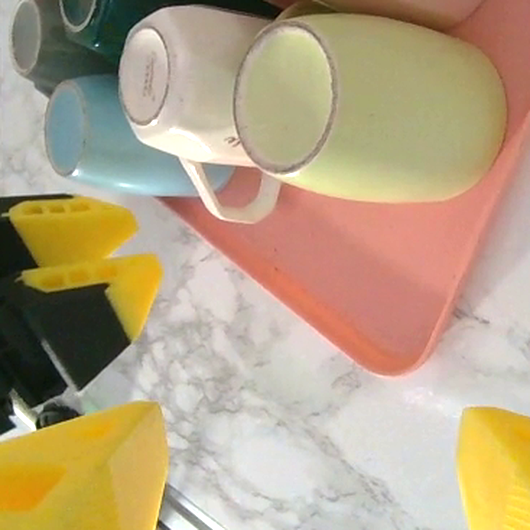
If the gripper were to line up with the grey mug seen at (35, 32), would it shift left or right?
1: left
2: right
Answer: 1
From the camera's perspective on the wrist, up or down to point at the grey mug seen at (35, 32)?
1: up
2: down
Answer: 1
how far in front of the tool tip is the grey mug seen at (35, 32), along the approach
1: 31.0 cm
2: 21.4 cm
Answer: 1
